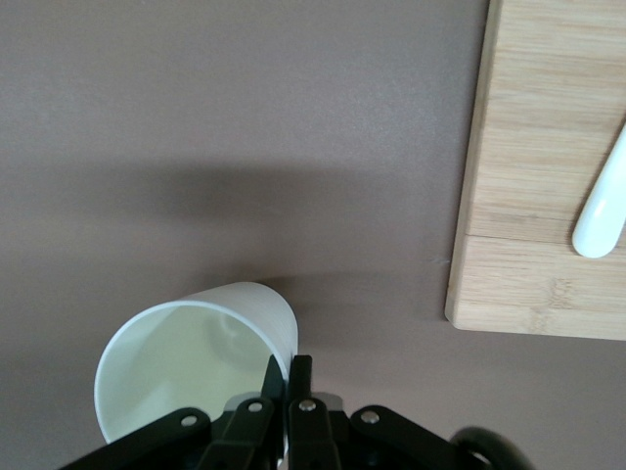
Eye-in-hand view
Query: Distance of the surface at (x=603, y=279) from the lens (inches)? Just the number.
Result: 8.1
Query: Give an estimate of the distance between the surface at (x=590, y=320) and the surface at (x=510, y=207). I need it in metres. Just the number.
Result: 0.083
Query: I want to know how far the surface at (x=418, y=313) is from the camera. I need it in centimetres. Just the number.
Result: 22.7
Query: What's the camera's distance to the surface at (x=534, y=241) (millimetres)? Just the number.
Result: 203
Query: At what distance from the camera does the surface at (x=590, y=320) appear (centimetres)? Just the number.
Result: 21.2
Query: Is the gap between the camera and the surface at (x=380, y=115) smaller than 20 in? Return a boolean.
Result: True
